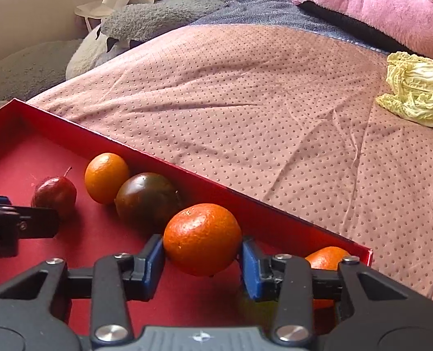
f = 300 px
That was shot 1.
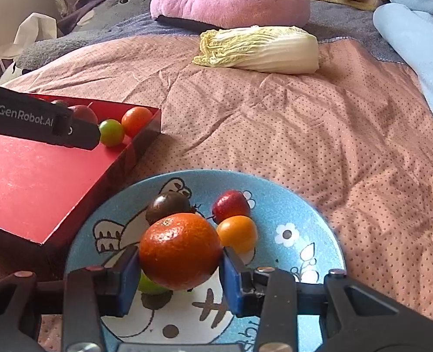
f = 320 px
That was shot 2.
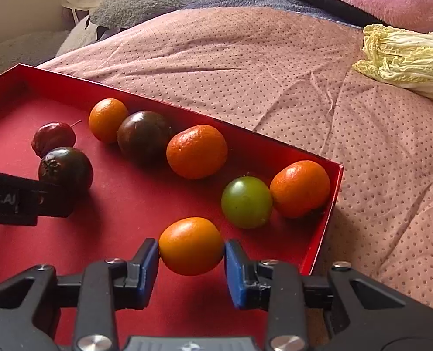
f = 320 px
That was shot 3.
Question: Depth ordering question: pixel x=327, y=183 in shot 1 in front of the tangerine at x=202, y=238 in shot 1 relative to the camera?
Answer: no

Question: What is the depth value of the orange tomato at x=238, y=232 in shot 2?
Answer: I'd say 24 centimeters.

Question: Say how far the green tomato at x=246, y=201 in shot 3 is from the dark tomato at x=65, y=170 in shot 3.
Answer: Approximately 11 centimeters.

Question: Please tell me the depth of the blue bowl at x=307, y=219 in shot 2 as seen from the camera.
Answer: I'd estimate 26 centimeters.

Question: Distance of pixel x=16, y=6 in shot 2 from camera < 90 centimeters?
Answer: no

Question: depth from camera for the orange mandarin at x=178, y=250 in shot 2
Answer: It's about 12 centimeters away.

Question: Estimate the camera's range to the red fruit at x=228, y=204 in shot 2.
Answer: 27 centimeters.

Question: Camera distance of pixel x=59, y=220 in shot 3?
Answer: I'd say 20 centimeters.

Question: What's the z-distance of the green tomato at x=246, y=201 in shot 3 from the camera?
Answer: Somewhere near 19 centimeters.

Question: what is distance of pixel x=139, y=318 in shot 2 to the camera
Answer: It's 21 centimeters away.

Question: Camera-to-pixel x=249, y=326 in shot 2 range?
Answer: About 21 centimeters from the camera.

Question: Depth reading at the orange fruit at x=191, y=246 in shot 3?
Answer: I'd estimate 13 centimeters.

